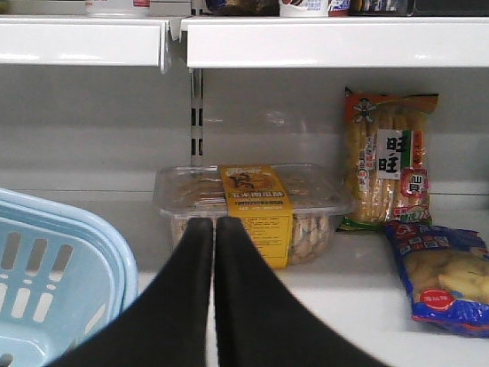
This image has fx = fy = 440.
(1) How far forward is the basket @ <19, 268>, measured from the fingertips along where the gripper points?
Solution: around 6.2 inches
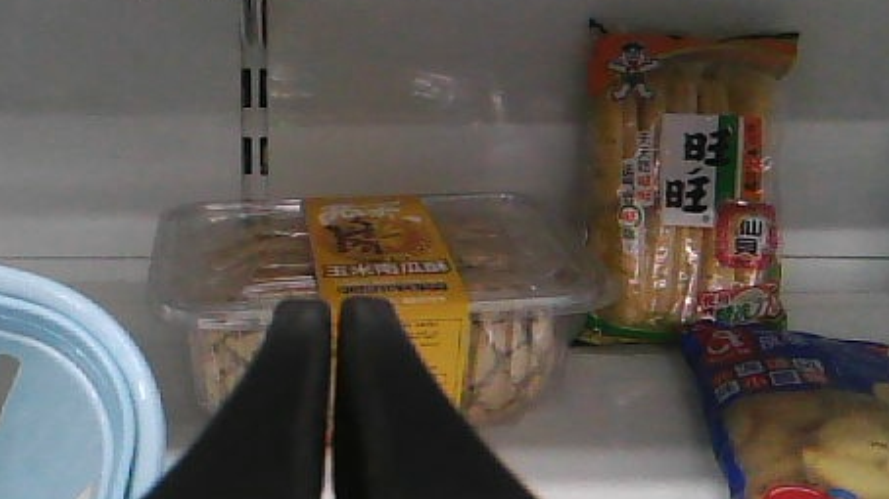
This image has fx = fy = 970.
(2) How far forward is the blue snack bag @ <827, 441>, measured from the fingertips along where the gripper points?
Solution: around 10.4 inches
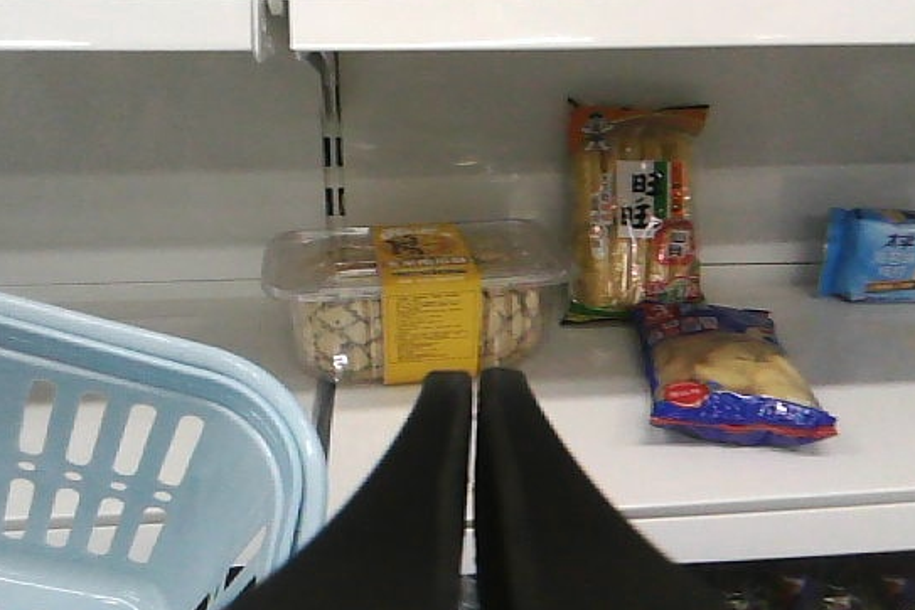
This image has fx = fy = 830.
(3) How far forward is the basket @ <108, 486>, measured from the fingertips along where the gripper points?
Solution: around 6.1 inches
